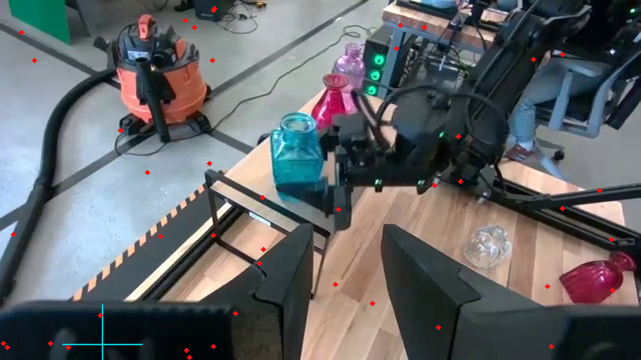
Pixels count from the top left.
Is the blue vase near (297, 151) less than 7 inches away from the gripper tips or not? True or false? false
